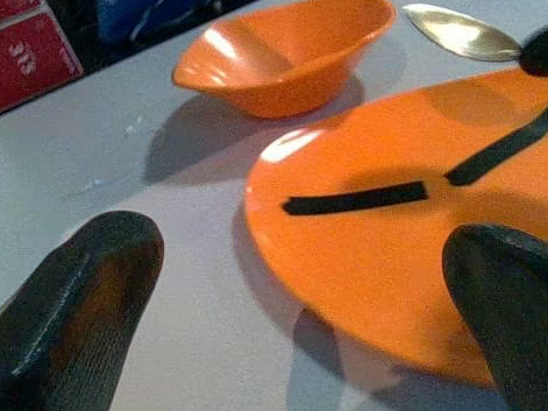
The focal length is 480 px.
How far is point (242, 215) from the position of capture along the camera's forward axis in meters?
0.302

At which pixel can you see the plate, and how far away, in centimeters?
[438, 227], 24.5 centimeters

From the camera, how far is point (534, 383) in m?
0.076

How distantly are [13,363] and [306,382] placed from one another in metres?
0.161

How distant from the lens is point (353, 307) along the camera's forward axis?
214 mm

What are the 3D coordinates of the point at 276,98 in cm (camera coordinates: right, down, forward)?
(0.2, -7.9, 34.9)

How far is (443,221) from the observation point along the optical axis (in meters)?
0.247

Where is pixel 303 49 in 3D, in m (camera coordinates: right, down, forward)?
(0.028, -0.147, 0.448)

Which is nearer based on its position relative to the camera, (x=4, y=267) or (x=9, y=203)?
(x=4, y=267)

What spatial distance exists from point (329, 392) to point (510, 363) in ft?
0.408

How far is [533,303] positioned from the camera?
7.5 centimetres

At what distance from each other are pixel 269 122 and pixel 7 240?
0.740 feet

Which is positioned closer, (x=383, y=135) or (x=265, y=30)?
(x=383, y=135)

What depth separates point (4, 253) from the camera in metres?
0.351

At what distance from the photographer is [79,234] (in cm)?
8.1

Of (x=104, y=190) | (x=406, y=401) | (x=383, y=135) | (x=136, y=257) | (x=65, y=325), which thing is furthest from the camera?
(x=104, y=190)

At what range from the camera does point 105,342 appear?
76mm

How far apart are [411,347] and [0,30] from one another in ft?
2.284
